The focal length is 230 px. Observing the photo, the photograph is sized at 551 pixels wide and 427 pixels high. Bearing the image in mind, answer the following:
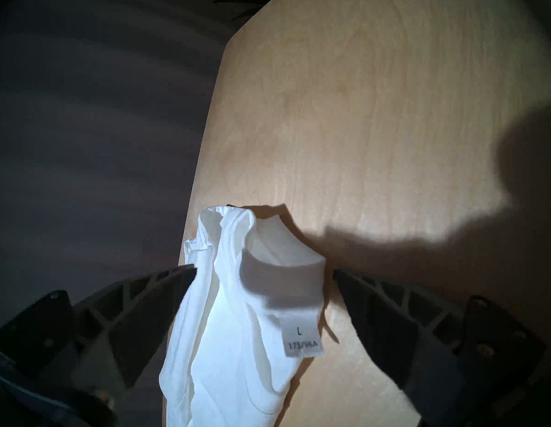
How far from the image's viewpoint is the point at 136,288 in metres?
0.08

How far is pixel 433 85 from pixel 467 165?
1.65 inches

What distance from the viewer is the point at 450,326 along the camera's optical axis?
2.35 inches

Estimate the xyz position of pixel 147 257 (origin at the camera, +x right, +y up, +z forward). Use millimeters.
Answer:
(-482, -168, 803)

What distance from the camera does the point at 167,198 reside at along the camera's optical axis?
2.620ft

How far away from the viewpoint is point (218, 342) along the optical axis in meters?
0.21

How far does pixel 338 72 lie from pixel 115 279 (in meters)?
0.94

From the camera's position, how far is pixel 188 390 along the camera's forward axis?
25.0 cm

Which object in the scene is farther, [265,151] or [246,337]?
[265,151]

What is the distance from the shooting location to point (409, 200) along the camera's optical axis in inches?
3.84

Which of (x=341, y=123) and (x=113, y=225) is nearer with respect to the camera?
(x=341, y=123)

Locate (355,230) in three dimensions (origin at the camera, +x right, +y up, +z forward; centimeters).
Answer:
(4.2, -0.9, 11.8)

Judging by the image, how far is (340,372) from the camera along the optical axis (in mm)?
112

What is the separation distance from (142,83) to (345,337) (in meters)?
0.88

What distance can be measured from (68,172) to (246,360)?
0.81 m

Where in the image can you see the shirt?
(241, 330)

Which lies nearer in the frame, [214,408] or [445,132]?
[445,132]

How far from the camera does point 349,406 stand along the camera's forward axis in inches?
4.06
